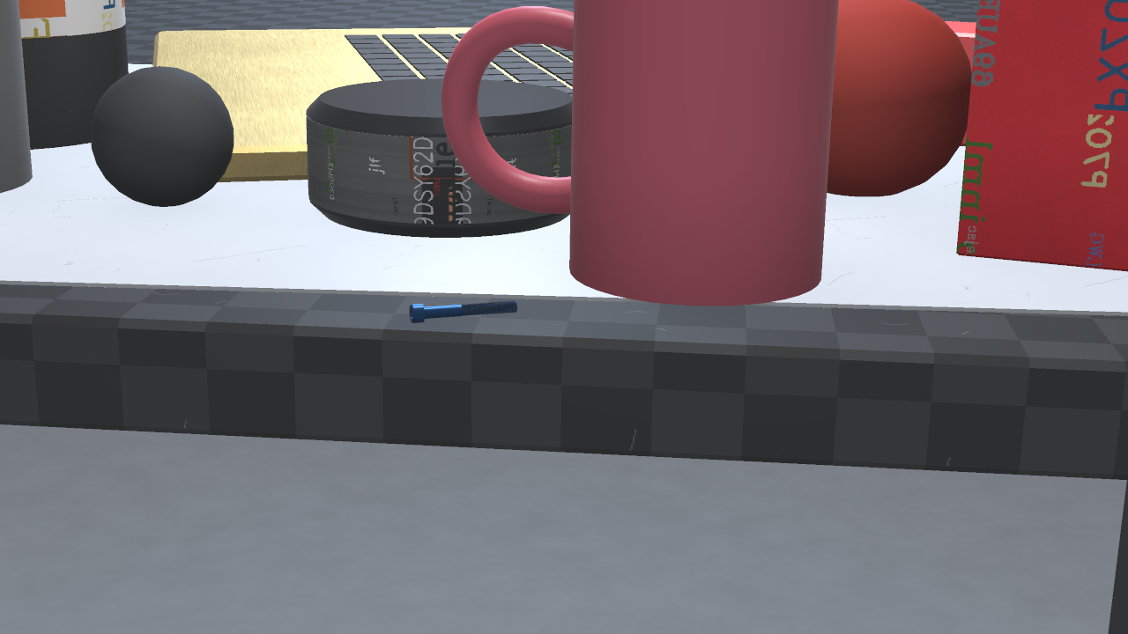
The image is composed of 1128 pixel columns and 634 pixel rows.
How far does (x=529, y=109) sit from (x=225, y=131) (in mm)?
94

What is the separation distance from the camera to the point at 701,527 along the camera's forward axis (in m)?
1.986

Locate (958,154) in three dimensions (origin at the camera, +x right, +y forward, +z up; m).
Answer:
(0.148, 0.607, 0.061)

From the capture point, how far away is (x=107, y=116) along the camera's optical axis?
481mm

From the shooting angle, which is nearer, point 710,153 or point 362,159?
point 710,153

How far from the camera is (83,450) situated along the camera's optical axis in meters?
2.200

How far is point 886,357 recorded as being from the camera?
0.374 meters

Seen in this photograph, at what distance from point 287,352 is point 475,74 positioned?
95mm

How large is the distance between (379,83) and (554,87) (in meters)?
0.157

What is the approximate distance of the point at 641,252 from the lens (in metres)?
0.404

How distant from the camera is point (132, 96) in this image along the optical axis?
18.86 inches

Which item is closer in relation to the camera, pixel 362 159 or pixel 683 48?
pixel 683 48

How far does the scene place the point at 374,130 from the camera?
1.507 feet

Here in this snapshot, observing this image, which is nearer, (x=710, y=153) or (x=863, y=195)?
(x=710, y=153)

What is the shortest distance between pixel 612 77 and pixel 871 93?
0.411 ft

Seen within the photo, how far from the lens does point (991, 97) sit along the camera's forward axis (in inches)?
17.43

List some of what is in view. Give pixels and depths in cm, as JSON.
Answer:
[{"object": "bolt", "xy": [459, 310], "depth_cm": 39.1}, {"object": "ball", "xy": [162, 136], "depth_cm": 47.7}]

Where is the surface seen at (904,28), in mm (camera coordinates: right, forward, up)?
(105, 498, 89)
